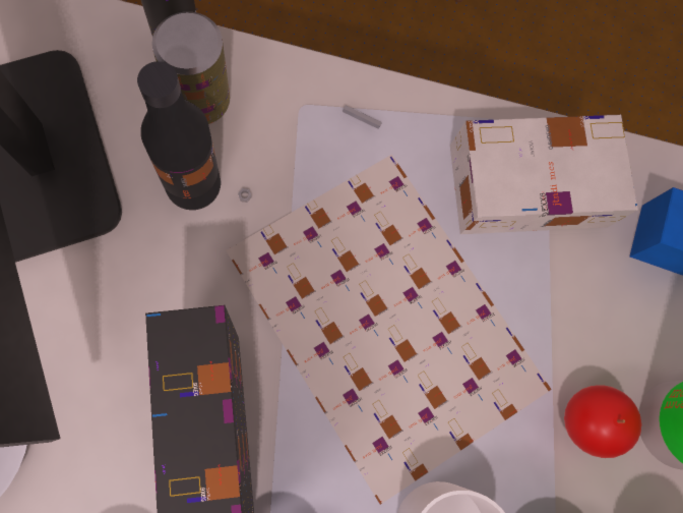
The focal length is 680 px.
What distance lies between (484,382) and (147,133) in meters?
0.409

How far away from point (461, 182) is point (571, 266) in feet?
0.493

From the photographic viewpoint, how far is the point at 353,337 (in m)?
0.701

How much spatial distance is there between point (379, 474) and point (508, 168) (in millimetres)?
328

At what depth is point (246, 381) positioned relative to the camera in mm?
684

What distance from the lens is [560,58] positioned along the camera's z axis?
1827 mm

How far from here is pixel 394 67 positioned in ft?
5.826

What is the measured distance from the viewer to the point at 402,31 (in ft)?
5.914

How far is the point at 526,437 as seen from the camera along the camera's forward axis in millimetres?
696

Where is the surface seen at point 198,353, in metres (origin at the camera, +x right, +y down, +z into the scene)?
(-0.102, 0.069, 0.482)

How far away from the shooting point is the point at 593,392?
667mm

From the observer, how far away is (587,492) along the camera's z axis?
69.2 centimetres

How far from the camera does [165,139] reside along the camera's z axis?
56.2 cm

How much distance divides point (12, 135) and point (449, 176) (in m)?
0.444

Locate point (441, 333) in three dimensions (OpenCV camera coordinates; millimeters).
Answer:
(103, 79, 712)

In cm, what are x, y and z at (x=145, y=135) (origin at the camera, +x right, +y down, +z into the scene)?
(-16.7, -10.3, 57.4)
